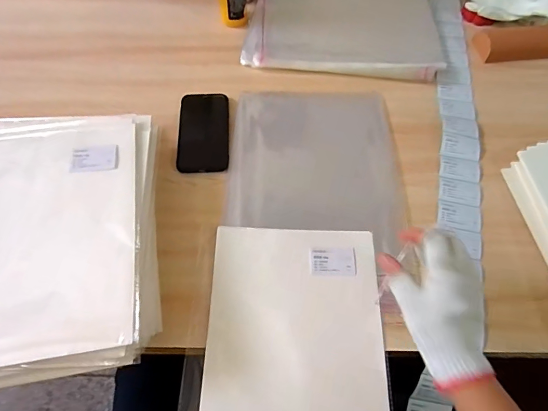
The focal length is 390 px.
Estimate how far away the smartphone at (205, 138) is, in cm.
64.2
